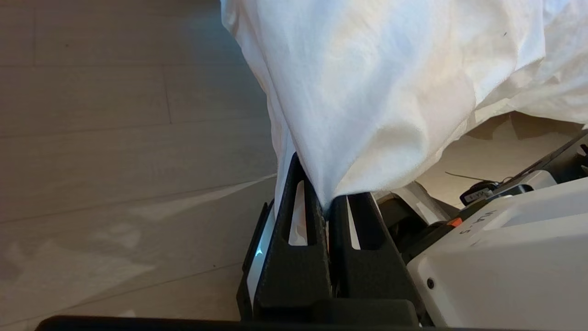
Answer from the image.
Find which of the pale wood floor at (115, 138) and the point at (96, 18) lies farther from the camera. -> point at (96, 18)
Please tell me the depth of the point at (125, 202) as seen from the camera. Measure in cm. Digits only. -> 69.5
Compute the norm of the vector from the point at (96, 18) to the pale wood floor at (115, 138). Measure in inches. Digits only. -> 15.7
